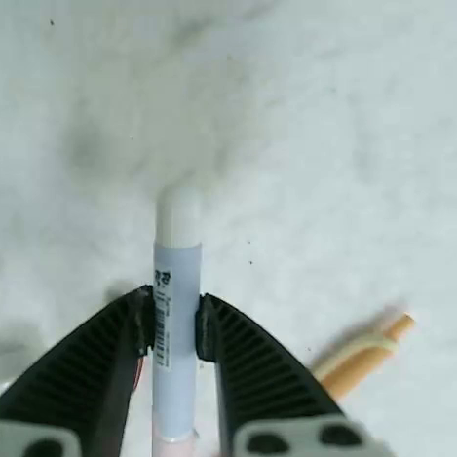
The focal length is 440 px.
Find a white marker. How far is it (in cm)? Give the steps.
Pixel: (176, 246)
Edges: (156, 326), (194, 327)
Span in pixels = √((194 - 156)² + (327 - 326)²) = 38 px
Actual span ≈ 1.1 cm
Distance from the camera = focal length × actual span / span in pixels = 440 × 1.1 / 38 = 12.7 cm
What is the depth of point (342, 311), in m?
0.20
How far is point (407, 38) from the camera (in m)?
0.16
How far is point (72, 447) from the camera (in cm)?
7.5
